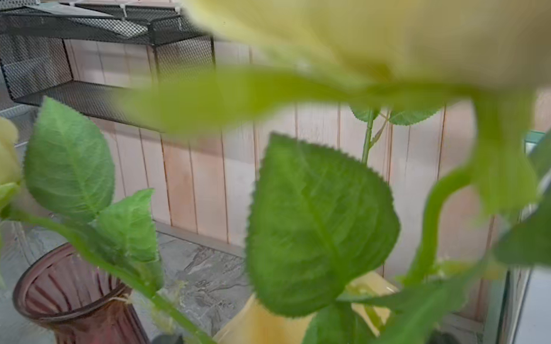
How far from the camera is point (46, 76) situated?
0.690 m

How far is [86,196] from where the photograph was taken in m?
0.199

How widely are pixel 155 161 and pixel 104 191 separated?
61.3 cm

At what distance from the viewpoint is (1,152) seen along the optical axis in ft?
0.597

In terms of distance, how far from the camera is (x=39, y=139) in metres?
0.198

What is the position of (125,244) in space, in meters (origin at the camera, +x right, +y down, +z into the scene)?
(-0.072, 0.032, 0.203)

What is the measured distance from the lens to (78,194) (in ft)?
0.651

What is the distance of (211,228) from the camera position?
0.779 meters

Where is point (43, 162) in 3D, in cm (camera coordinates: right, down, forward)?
(-10.9, -0.6, 19.8)

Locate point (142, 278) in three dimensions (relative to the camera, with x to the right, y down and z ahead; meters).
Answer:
(-0.072, 0.053, 0.231)

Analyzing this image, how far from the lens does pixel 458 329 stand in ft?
1.778

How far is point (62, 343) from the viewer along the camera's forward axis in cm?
36.5

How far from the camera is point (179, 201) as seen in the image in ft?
2.618
